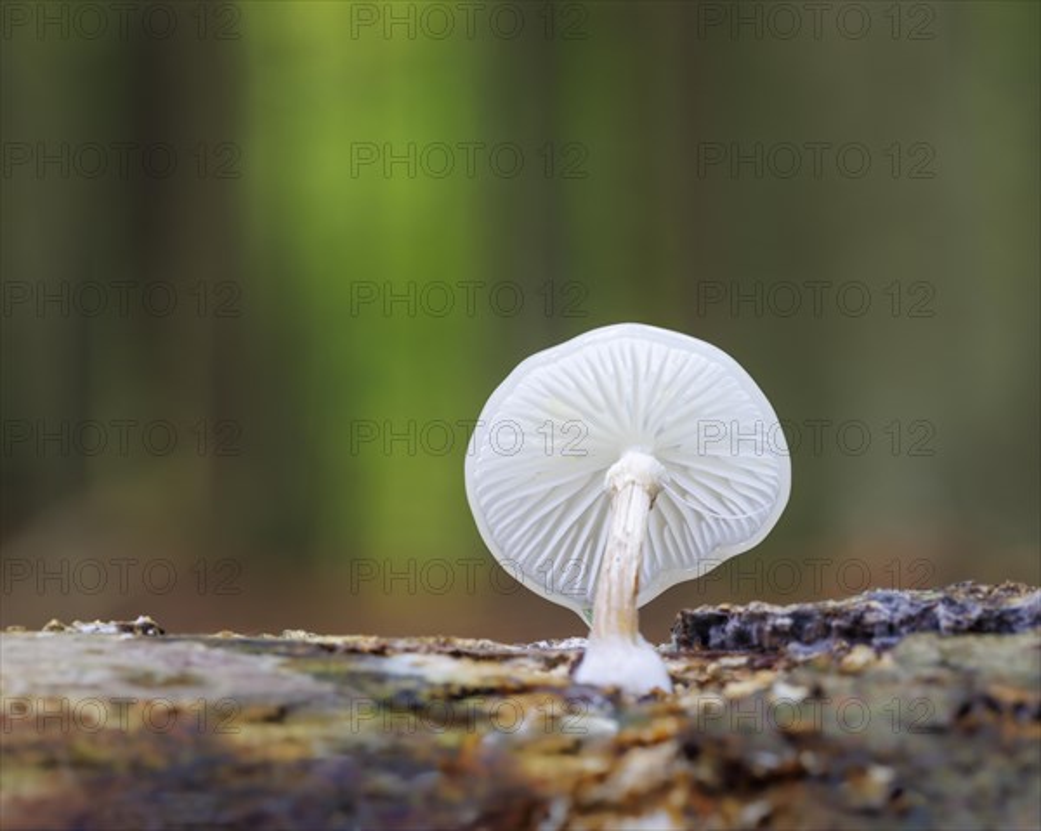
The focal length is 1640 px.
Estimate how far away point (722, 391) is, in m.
0.19
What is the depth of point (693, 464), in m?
0.21
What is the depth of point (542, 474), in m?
0.21
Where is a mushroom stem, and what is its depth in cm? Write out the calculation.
Pixel: (623, 585)
Endpoints: (618, 686), (634, 451)
Size in the image = sqrt((634 - 618)^2 + (686 - 451)^2) = 236 px
True size: about 2.6 cm
Depth = focal length * true size / size in the image = 1640 * 2.6 / 236 = 18.1 cm
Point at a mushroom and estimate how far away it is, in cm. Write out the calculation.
Pixel: (623, 479)
Endpoints: (575, 677), (682, 337)
Size in the image = sqrt((682 - 575)^2 + (677 - 337)^2) = 356 px
True size: about 4.4 cm
Depth = focal length * true size / size in the image = 1640 * 4.4 / 356 = 20.3 cm
